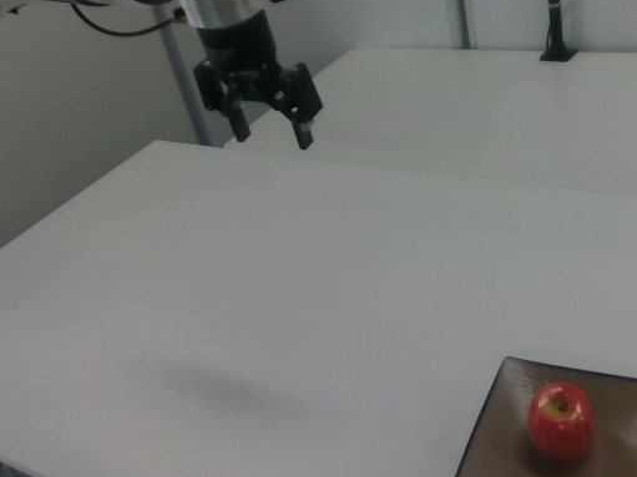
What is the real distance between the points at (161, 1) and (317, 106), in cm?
21.7
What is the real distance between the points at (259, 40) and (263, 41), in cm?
0.6
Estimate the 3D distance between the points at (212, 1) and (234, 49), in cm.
5.7
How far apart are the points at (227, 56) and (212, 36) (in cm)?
2.5
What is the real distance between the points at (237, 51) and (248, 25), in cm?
3.0
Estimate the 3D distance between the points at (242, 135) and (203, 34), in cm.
15.6
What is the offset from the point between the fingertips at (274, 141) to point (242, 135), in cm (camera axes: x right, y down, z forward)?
-4.1, -0.9, 1.1
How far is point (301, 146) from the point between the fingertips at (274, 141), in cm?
4.8
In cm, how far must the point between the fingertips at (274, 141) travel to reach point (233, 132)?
5.2
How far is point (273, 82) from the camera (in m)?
0.83
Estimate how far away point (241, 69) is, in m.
0.81
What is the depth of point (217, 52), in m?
0.80
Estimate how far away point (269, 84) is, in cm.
83.6
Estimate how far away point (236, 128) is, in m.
0.91
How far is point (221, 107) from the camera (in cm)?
90.3
